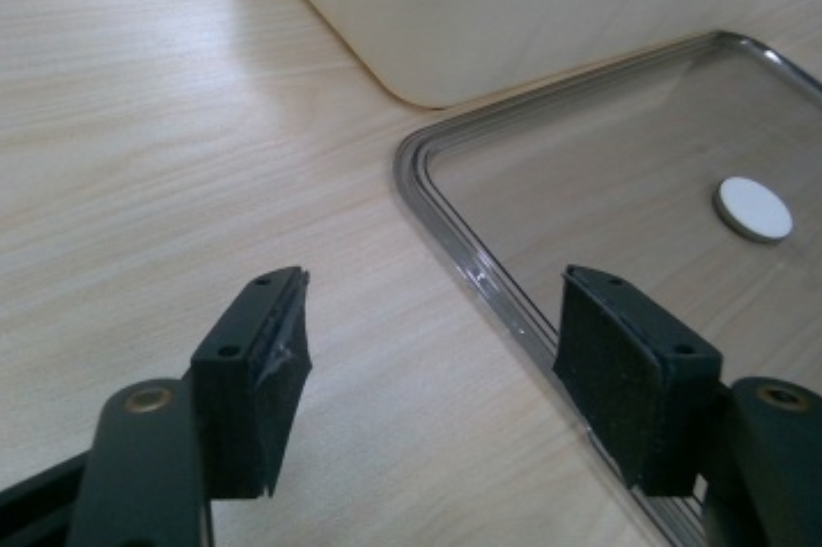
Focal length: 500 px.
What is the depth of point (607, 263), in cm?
20.1
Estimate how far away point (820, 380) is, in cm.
19.3
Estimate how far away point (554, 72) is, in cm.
25.2
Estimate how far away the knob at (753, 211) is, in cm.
21.8
